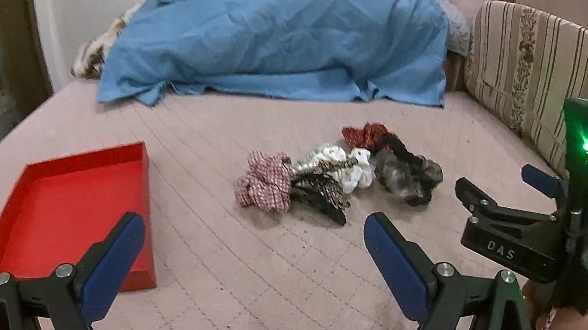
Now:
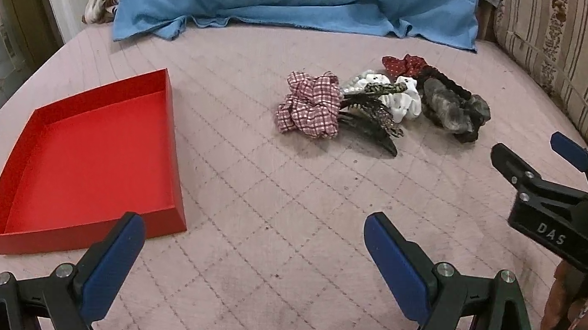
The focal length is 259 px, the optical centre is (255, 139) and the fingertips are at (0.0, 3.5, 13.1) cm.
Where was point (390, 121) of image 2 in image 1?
[338, 195]
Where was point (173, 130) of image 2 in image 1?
[148, 199]
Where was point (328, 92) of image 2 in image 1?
[279, 173]
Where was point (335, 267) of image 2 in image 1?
[278, 322]
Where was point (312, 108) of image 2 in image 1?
[265, 187]
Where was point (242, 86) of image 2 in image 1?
[210, 160]
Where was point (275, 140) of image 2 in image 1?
[235, 213]
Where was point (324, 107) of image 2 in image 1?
[275, 187]
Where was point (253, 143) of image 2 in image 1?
[216, 215]
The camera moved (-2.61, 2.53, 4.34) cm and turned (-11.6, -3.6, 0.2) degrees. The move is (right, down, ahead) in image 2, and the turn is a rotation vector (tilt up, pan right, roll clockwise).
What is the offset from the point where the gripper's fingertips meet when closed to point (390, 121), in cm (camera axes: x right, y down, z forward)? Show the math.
Same point in image 1: (338, 195)
Lens distortion: too large to triangulate
Depth by eye: about 24.6 cm
Right of the camera: about 14.1 cm
Down from the camera: about -1.9 cm
From the fingertips = (right, down, depth) - fingertips = (14.1, -1.9, 24.6) - (0.0, 3.5, 13.1) = (14.1, -5.4, 11.5) cm
Between the fingers? no
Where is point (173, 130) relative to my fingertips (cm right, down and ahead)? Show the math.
Same point in image 1: (148, 199)
Lens distortion: too large to triangulate
Depth by eye: about 27.8 cm
Right of the camera: about -9.2 cm
Down from the camera: about -1.0 cm
From the fingertips = (right, down, depth) - fingertips = (-9.2, -1.0, 27.8) - (0.0, 3.5, 13.1) = (-9.2, -4.5, 14.7) cm
Between the fingers? no
